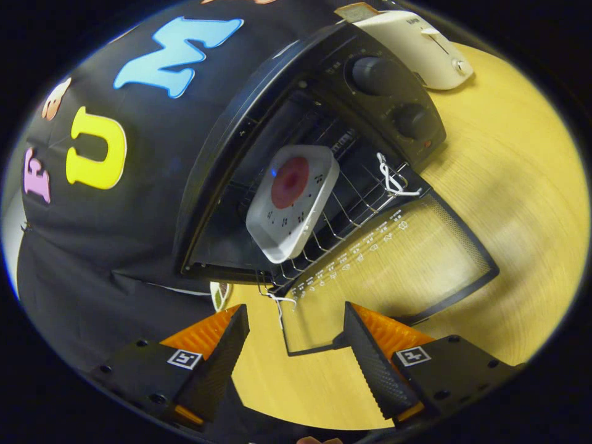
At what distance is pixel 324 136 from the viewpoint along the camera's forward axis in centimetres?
28.1

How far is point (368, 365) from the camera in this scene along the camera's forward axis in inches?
2.97

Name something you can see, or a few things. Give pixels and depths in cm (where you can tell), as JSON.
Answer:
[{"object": "toaster oven", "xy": [274, 105], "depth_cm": 10.4}, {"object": "white square plate", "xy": [293, 200], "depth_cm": 23.6}, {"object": "white toaster", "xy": [422, 46]}, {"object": "wire rack", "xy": [348, 209]}]

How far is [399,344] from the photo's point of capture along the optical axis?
0.076 meters

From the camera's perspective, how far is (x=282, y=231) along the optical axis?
233 mm

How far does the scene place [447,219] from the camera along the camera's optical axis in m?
0.163

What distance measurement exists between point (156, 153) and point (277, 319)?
62.0cm

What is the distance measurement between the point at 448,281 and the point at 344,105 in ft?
0.632

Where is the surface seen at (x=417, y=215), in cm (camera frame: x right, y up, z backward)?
(13.4, 1.0, -19.5)

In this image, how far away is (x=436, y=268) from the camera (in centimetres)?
15.8

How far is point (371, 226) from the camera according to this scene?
239 millimetres

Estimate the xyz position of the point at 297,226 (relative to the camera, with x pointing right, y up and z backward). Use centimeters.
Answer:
(0.2, -0.5, -21.4)

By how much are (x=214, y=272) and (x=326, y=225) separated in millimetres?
151

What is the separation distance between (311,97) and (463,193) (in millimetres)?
179

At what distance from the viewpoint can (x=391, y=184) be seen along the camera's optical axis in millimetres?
177

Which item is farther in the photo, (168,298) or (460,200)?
(168,298)

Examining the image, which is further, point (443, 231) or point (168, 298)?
point (168, 298)

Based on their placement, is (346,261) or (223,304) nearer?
(346,261)
